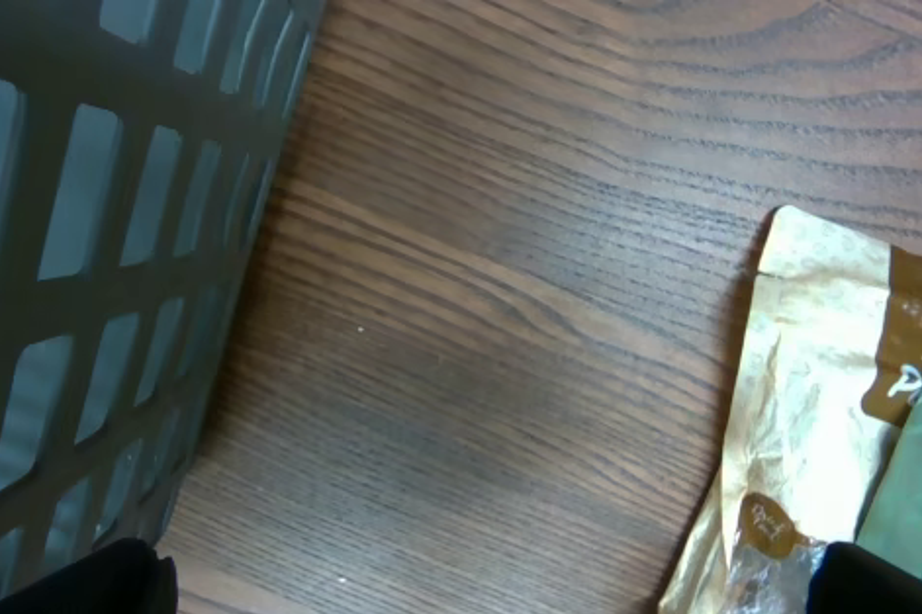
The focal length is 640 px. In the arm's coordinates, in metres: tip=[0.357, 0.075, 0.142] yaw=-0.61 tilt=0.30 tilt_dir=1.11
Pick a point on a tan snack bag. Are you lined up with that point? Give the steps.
Tan snack bag: pixel (866, 309)
Where the gripper would land: (485, 377)
Gap right in the picture ≈ 0.131 m
Gap up in the picture ≈ 0.029 m
Picture right, in the arm's axes = (cos(yaw), sin(yaw)) = (cos(-0.61), sin(-0.61)) = (0.820, -0.573)
Picture up, in the arm's axes = (-sin(yaw), cos(yaw)) = (0.573, 0.820)
Move = gap right × picture right + gap up × picture up = 0.131 × (0.820, -0.573) + 0.029 × (0.573, 0.820) = (0.124, -0.051) m
New position = tip + move = (0.357, 0.075) + (0.124, -0.051) = (0.481, 0.024) m
Distance to move = √(0.124² + (-0.051)²) = 0.134 m
Lined up (within 0.02 m)? 0.134 ≥ 0.02, so no
